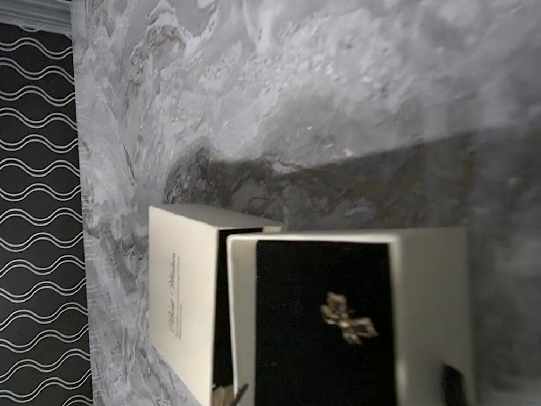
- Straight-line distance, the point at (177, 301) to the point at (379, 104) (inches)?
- 4.7 in
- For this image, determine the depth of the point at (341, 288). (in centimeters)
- 10.8 cm
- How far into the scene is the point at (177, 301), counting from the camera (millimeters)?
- 173 mm
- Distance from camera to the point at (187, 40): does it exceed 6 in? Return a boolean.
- true
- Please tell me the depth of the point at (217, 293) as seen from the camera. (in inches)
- 5.7 in
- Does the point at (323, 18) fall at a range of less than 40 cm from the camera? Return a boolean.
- true
